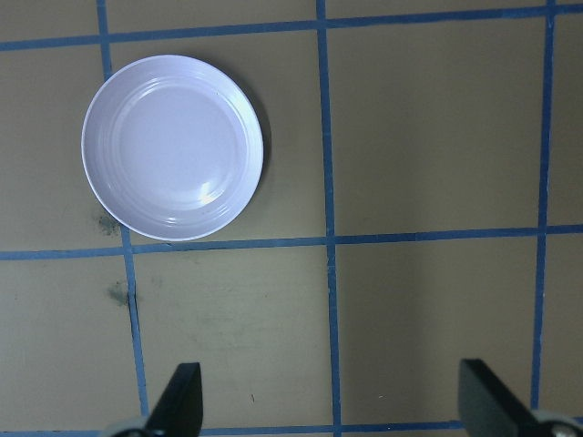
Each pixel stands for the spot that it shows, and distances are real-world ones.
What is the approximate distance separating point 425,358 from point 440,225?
0.163 m

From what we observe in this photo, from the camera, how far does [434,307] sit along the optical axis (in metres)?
0.497

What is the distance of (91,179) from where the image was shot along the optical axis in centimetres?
46.4

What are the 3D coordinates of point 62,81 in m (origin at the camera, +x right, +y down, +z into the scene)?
(-0.265, -0.152, 0.475)

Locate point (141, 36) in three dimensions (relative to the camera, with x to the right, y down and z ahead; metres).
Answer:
(-0.172, -0.198, 0.465)

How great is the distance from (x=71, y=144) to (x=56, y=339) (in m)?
0.242

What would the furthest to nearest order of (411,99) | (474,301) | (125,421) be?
(125,421) > (474,301) > (411,99)

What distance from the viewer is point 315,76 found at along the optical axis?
1.525 feet

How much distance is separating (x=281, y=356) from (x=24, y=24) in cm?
48.3

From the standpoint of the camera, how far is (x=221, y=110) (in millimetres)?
467

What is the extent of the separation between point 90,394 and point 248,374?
0.203 m

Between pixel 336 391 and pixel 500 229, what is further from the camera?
pixel 336 391

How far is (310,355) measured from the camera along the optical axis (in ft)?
1.678

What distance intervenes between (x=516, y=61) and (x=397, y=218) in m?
0.212

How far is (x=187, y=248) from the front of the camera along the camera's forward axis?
498mm

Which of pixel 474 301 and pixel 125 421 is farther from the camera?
pixel 125 421

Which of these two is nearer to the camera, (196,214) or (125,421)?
(196,214)

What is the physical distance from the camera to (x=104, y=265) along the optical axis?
50.5 cm

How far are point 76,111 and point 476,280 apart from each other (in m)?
0.501

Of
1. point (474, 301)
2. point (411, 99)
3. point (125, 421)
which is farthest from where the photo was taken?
point (125, 421)

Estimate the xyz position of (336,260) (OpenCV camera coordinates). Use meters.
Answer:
(0.047, 0.053, 0.494)

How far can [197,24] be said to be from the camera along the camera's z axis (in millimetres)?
461

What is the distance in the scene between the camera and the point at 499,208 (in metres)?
0.478
